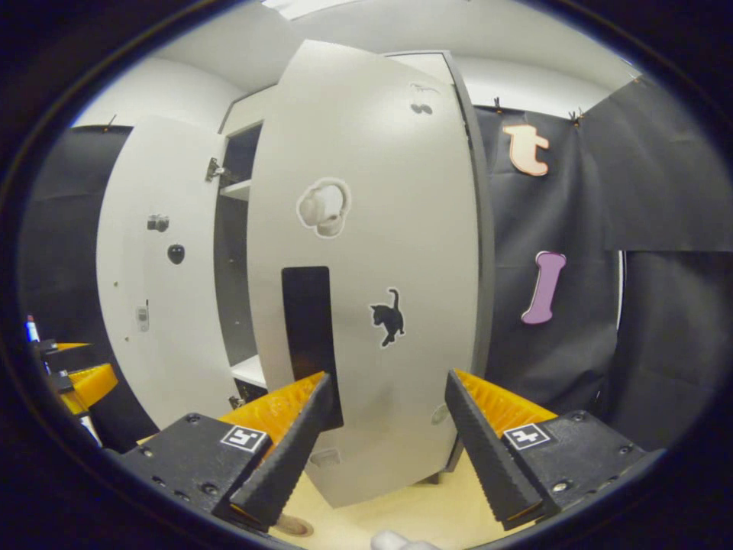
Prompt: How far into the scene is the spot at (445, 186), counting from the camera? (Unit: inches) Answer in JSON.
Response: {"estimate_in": 10.2}

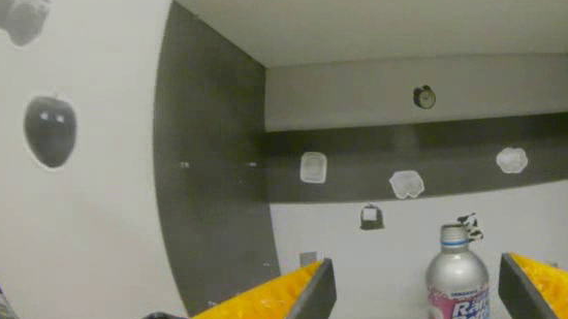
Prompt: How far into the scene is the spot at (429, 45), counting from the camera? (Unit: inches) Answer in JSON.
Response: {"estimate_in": 14.9}

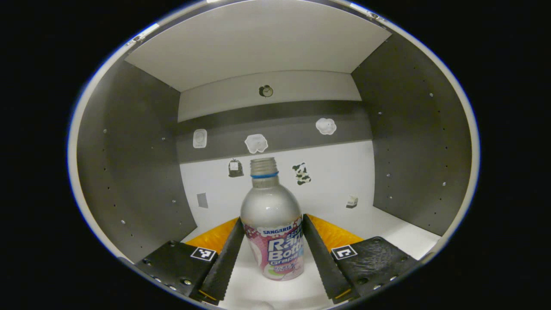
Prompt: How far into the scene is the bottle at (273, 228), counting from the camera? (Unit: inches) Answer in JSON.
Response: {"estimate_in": 3.9}

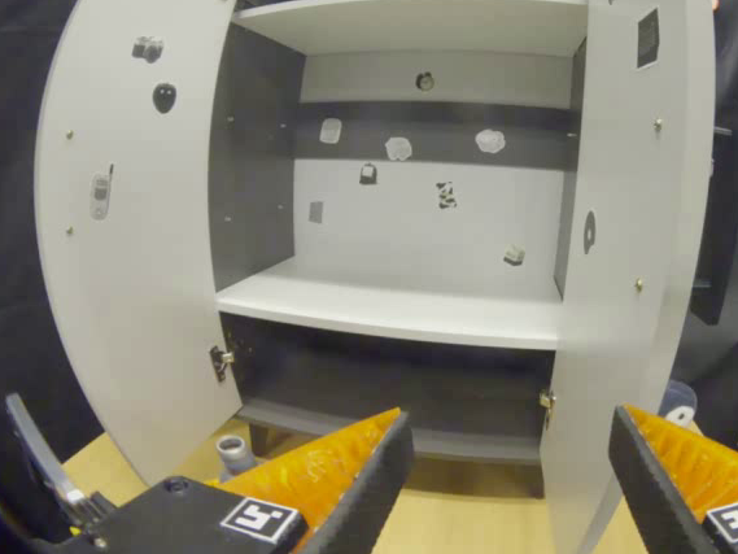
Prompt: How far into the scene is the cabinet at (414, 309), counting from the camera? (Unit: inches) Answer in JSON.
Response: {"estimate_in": 22.8}

